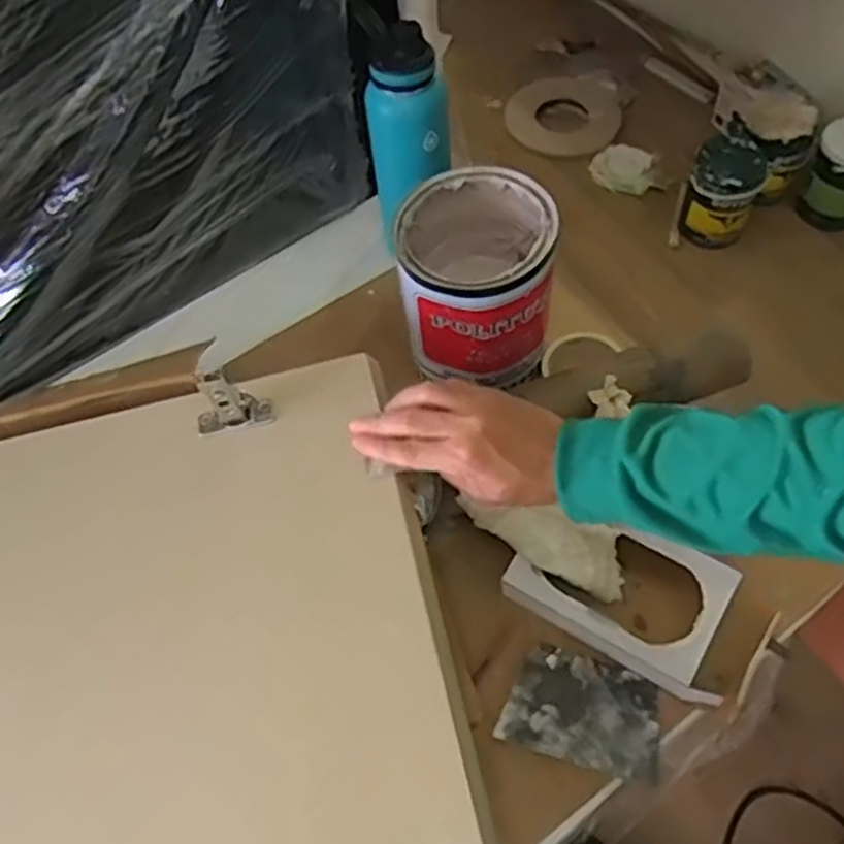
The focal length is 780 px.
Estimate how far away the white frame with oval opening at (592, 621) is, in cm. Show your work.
Edge pixels: (504, 573), (722, 701)
True span: about 23.8 cm
Span in pixels = sqrt((722 - 504)^2 + (701 - 573)^2) = 253 px
Depth = focal length * true span / span in pixels = 780 * 23.8 / 253 = 73.4 cm
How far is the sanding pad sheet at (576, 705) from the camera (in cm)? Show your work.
Edge pixels: (500, 711), (659, 763)
True span: about 15.1 cm
Span in pixels = sqrt((659 - 500)^2 + (763 - 711)^2) = 167 px
Depth = focal length * true span / span in pixels = 780 * 15.1 / 167 = 70.5 cm
